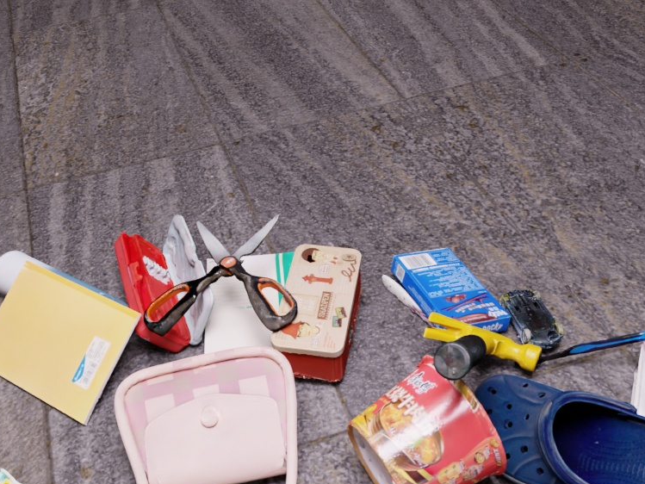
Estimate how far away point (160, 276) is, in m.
0.975
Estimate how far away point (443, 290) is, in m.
0.984
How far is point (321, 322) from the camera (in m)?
0.920
